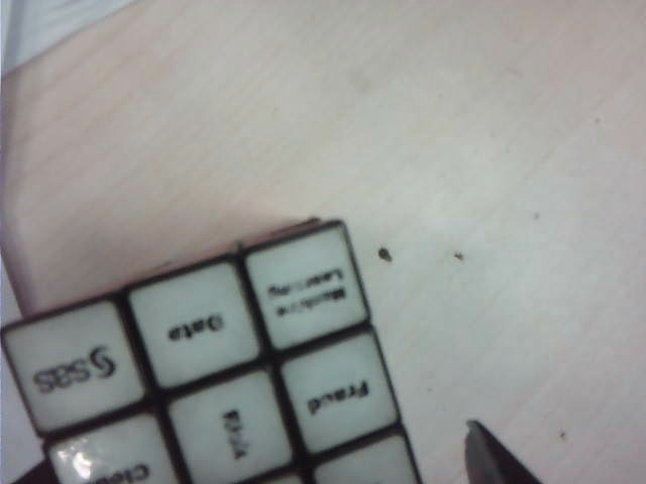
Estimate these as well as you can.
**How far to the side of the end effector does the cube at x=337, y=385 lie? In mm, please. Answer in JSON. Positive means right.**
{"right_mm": 10}

